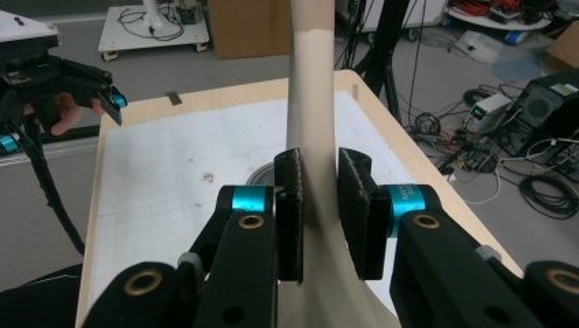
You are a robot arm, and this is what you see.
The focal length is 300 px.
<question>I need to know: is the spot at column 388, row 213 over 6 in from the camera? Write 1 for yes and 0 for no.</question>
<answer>0</answer>
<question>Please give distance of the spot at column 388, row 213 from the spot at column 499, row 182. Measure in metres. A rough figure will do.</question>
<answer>1.67 m or so.</answer>
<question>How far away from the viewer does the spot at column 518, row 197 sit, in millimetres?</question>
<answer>Depth: 1372 mm.</answer>
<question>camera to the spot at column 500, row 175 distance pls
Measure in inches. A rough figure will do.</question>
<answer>Close to 57 in.</answer>
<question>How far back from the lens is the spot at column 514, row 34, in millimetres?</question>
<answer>I'd estimate 2412 mm.</answer>
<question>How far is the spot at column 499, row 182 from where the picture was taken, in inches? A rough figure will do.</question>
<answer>The spot at column 499, row 182 sits about 56 in away.</answer>
